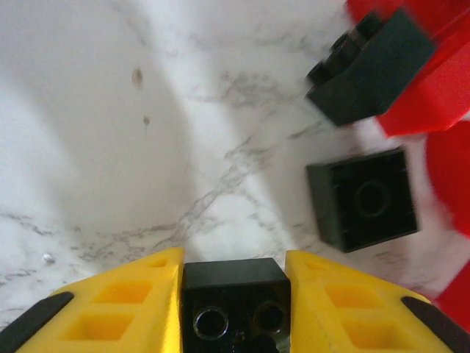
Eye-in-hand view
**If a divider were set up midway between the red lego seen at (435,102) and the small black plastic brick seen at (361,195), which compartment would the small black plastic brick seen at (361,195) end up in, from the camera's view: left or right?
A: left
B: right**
A: left

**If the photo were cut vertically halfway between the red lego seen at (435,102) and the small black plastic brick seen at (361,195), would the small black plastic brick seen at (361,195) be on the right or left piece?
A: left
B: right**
A: left

